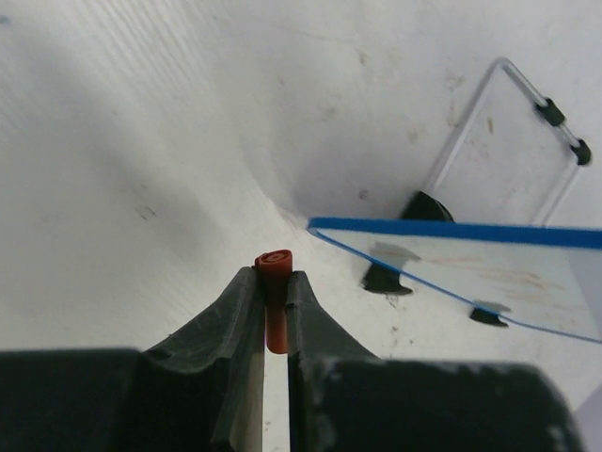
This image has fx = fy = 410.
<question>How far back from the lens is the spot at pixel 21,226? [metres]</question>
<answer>Roughly 0.161 metres</answer>
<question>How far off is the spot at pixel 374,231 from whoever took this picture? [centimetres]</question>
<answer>Roughly 17.1 centimetres</answer>
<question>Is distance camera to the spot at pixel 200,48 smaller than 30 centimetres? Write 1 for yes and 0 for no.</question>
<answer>1</answer>
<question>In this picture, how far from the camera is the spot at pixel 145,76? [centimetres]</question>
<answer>Roughly 16.1 centimetres</answer>
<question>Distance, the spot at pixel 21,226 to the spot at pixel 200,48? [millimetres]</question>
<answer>Roughly 103 millimetres</answer>
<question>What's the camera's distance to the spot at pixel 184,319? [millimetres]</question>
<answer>Roughly 221 millimetres</answer>
